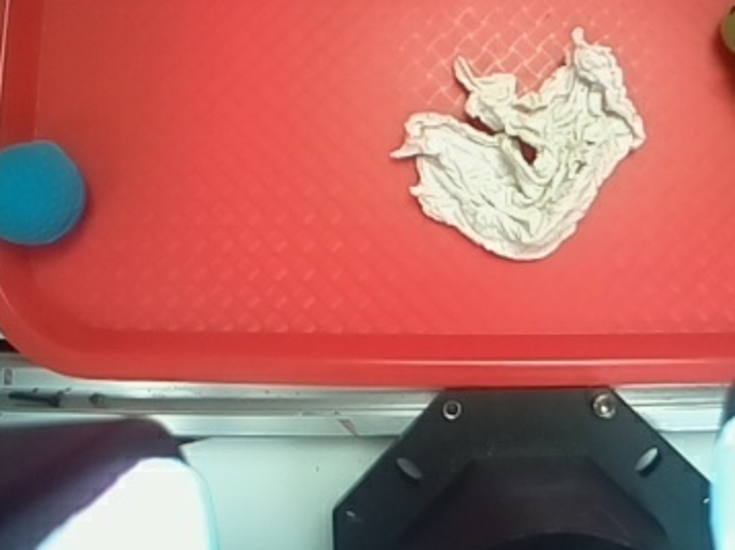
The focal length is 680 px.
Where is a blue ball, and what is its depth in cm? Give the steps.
Position in the image: (33, 195)
Opposite edges: (25, 142), (36, 244)
Span in pixels = √((36 - 25)² + (244 - 142)²) = 103 px
Actual span ≈ 3.9 cm
Distance from the camera = focal length × actual span / span in pixels = 680 × 3.9 / 103 = 25.7 cm
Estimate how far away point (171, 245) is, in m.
0.273
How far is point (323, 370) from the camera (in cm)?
25.9
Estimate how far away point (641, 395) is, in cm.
27.0
